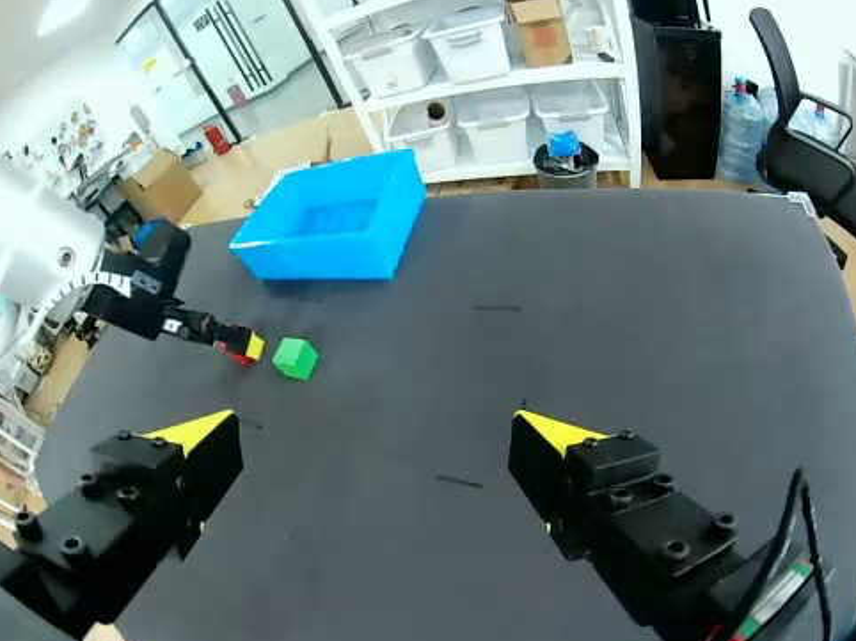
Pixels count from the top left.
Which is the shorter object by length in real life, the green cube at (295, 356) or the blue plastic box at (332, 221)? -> green cube
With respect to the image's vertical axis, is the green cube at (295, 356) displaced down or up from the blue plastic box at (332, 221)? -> down
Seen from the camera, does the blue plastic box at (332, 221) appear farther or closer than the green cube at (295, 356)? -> farther
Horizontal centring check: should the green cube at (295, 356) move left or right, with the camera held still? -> right
